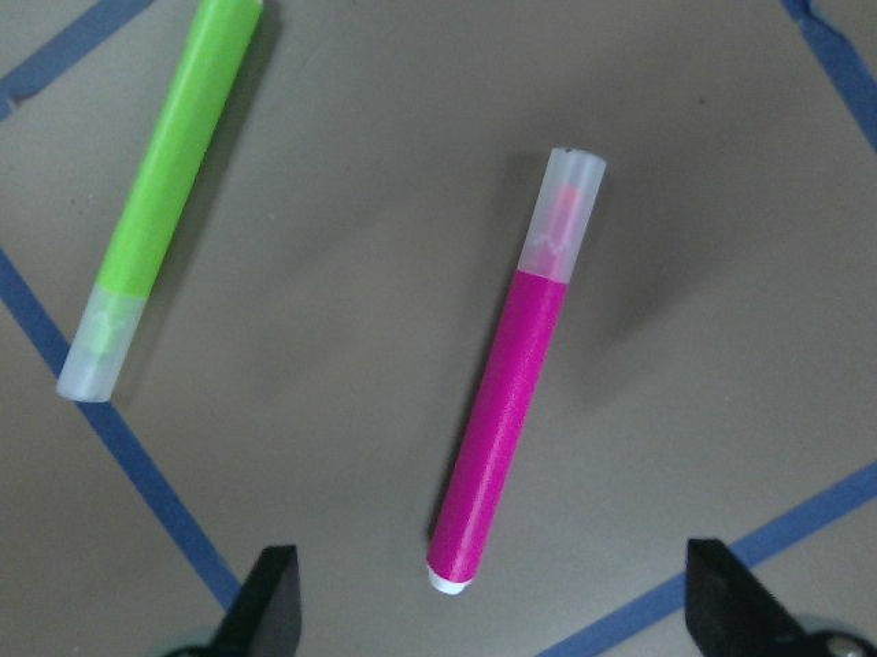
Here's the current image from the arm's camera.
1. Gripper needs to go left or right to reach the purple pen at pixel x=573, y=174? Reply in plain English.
right
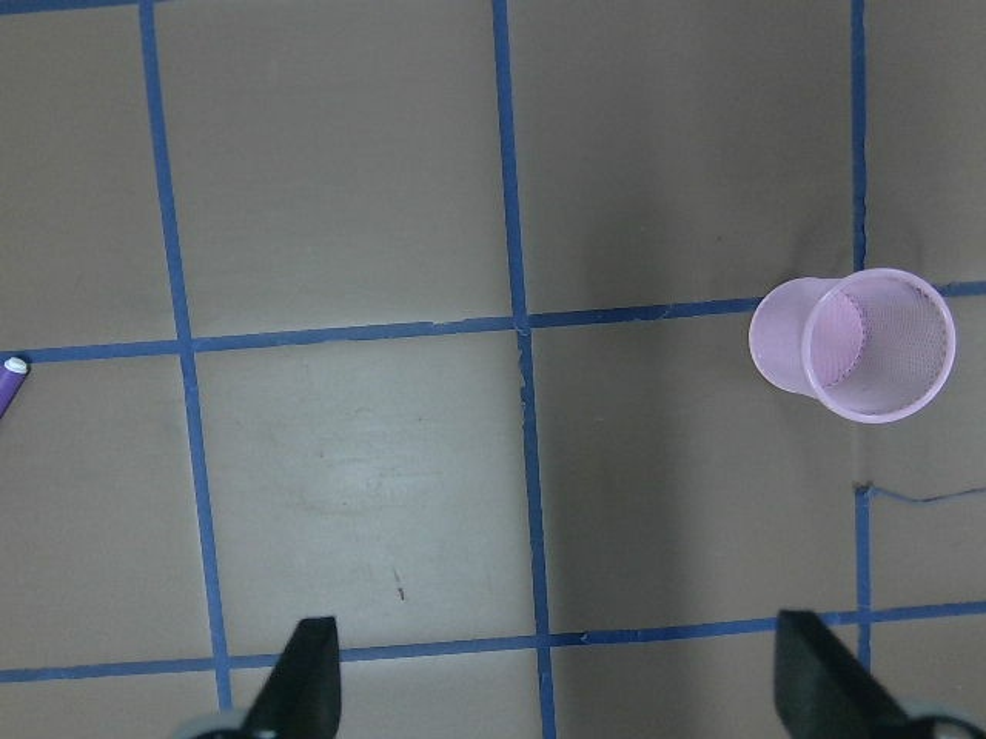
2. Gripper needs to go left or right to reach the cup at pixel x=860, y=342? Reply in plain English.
right
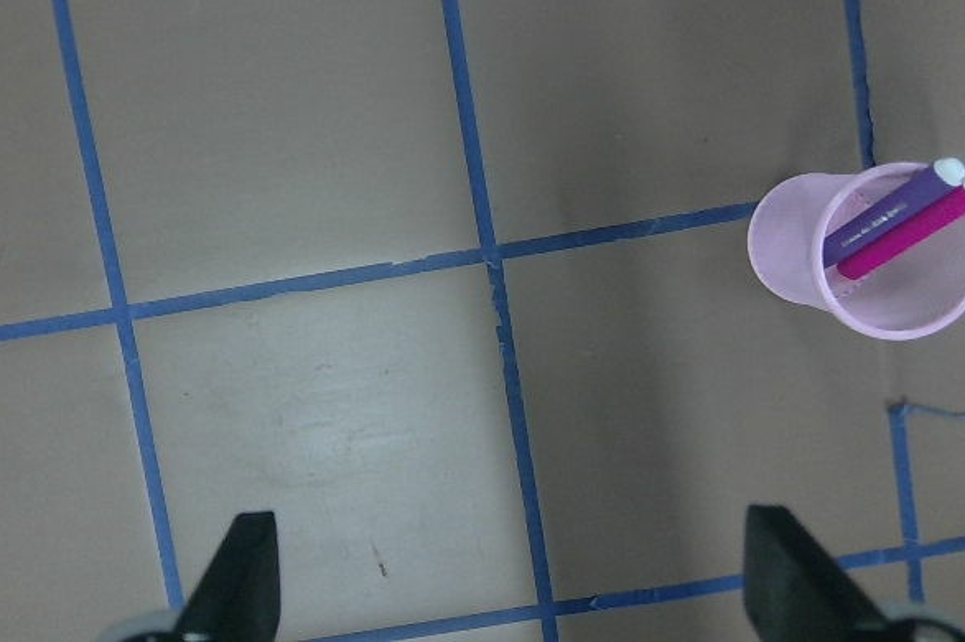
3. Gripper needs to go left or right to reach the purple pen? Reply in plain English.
right
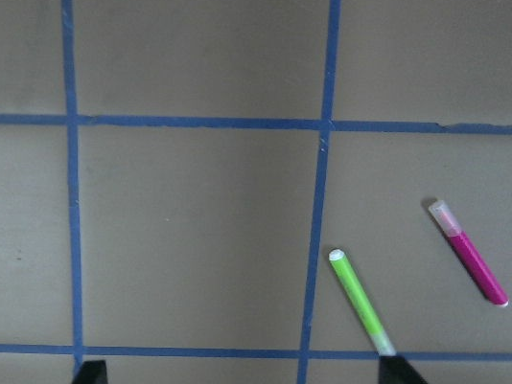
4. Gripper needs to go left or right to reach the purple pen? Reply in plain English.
right
